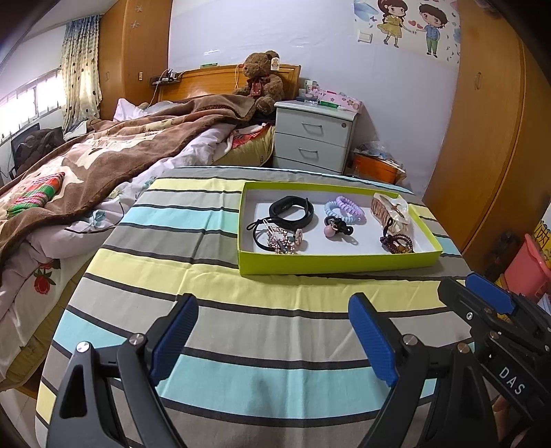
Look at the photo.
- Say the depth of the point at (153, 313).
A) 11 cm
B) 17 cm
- B
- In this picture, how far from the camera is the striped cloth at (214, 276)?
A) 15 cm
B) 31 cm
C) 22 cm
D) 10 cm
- C
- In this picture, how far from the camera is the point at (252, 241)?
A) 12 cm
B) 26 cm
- B
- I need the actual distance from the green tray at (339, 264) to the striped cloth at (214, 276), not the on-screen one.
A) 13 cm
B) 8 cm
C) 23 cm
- A
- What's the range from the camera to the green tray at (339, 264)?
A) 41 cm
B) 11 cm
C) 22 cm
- C
